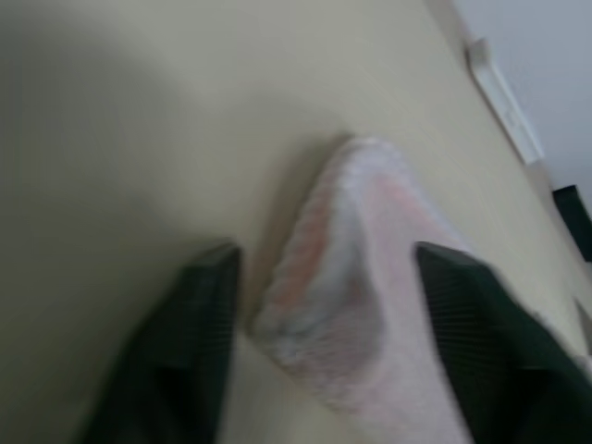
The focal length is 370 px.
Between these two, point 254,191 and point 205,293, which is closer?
point 205,293

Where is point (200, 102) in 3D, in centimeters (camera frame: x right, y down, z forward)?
(-2.8, -3.5, 10.5)

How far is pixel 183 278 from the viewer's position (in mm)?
74

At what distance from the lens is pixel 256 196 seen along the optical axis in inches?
4.26

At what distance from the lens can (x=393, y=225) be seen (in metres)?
0.155

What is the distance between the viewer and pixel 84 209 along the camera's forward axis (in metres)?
0.077

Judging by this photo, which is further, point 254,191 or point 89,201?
point 254,191

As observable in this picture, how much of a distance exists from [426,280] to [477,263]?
1.6 cm

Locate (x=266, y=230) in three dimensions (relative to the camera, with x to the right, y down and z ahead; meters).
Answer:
(-0.009, 0.002, 0.106)

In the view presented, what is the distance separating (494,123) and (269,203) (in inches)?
19.22

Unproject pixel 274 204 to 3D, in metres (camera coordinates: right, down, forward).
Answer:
(-0.007, -0.006, 0.112)

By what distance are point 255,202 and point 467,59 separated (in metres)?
0.511

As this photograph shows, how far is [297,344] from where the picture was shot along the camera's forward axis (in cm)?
9.4

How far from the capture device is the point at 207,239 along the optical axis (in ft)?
0.302

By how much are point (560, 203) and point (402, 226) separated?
0.707 metres

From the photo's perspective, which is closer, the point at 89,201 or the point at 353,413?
the point at 89,201

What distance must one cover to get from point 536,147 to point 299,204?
561mm

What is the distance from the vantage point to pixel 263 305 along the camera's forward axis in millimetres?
95

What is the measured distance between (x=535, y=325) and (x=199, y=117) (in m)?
0.094

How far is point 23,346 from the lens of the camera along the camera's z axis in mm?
66

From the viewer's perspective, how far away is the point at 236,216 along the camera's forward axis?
0.330ft
